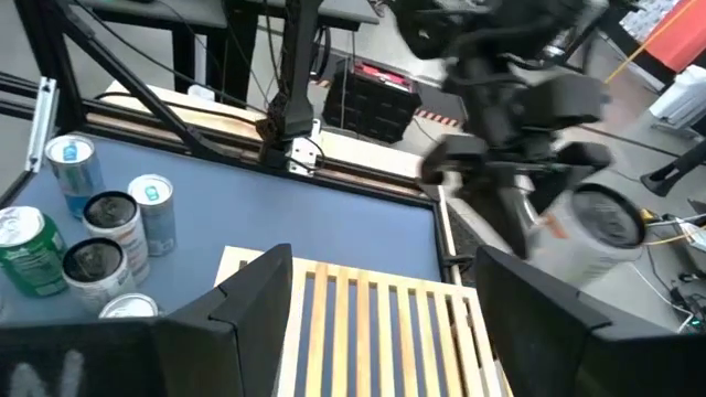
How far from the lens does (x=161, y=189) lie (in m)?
0.47

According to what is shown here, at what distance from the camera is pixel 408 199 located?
2.591 ft

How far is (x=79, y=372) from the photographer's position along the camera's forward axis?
35mm

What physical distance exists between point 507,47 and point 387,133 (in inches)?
77.01

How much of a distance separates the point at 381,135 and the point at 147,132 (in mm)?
1701

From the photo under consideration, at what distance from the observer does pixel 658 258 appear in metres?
2.48

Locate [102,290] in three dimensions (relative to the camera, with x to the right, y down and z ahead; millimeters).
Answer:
(-272, 96, 373)

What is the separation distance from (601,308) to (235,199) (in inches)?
25.51

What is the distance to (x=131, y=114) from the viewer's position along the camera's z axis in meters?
0.68

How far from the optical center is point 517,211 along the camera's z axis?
273 mm

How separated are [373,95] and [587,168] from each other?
71.67 inches

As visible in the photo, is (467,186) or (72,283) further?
(72,283)

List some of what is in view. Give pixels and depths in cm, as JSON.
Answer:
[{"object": "slats", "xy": [375, 321], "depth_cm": 44.5}]

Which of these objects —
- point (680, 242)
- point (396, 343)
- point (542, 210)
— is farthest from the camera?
point (680, 242)

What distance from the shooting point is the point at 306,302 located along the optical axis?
0.44m

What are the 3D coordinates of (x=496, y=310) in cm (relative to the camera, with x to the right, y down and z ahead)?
(3.6, 2.8, 9.1)

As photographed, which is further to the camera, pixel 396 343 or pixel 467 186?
pixel 396 343

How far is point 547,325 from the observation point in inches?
2.80
